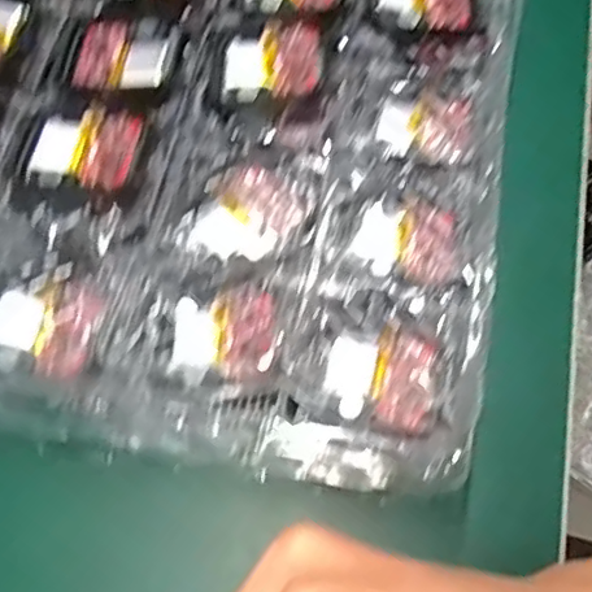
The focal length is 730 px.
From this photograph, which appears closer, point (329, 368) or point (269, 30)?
point (329, 368)

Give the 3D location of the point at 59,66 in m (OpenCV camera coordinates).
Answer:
(-0.085, -0.083, 0.281)

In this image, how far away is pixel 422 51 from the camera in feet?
0.941

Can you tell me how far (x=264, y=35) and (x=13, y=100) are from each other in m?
0.092

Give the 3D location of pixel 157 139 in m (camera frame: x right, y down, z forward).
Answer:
(-0.047, -0.054, 0.262)

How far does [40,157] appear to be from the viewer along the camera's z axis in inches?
10.14

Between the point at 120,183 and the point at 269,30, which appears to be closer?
the point at 120,183

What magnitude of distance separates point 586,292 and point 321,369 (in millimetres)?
874

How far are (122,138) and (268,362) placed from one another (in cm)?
9.2

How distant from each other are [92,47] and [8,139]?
4.9 centimetres

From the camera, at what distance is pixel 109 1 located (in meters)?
0.297

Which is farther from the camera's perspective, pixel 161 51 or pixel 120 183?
pixel 161 51

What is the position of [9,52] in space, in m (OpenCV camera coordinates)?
(-0.103, -0.088, 0.283)

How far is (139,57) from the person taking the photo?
278 mm

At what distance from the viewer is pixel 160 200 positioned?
25.3 centimetres

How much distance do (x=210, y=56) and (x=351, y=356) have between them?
0.409ft

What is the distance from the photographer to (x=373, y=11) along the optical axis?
284 millimetres

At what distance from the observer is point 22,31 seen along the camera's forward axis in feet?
0.942

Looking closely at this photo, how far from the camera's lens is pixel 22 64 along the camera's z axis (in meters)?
0.281

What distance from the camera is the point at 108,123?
0.857 feet

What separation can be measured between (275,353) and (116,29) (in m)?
0.142
